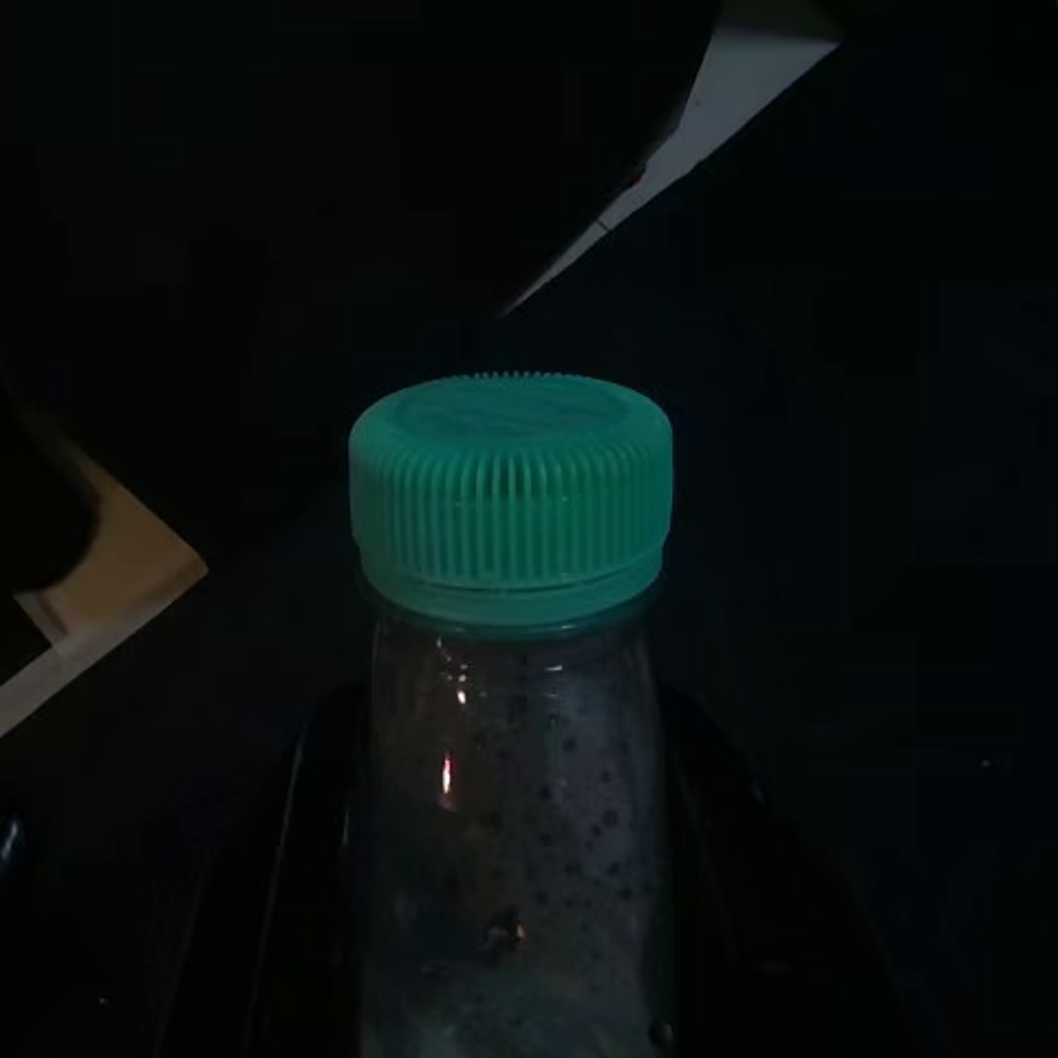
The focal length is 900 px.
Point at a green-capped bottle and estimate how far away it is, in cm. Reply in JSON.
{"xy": [510, 662], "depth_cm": 7.2}
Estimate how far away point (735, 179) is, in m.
0.739
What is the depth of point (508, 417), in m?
0.075
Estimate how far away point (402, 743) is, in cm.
7.8
